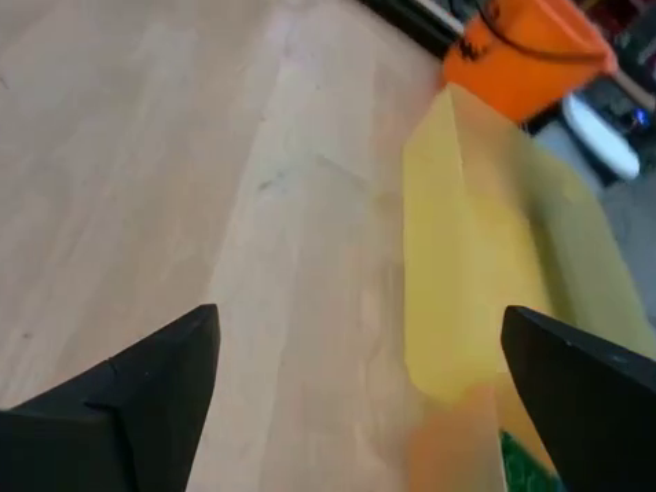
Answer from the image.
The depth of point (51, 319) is 17.8 cm.
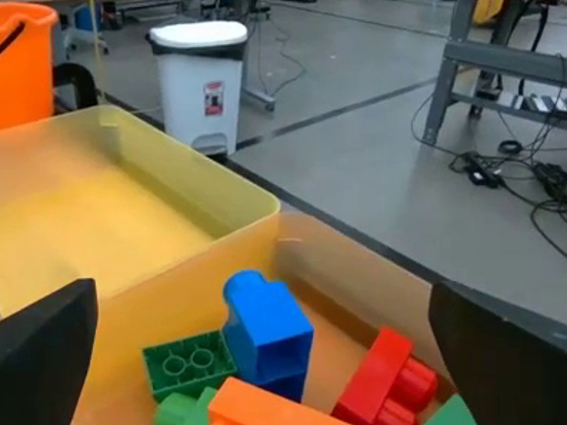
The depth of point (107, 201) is 41.8 cm.
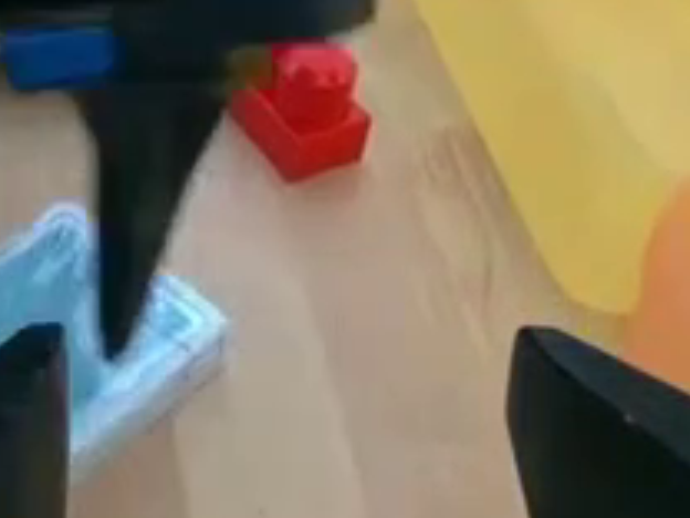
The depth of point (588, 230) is 32.3 cm.
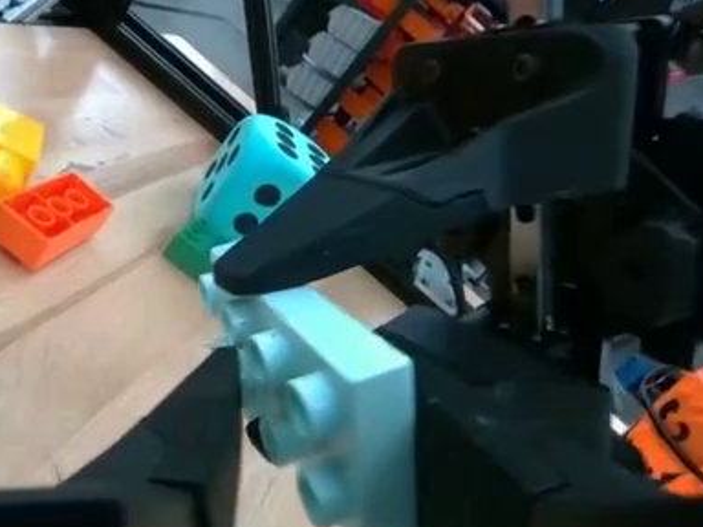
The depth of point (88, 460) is 22.2 cm.
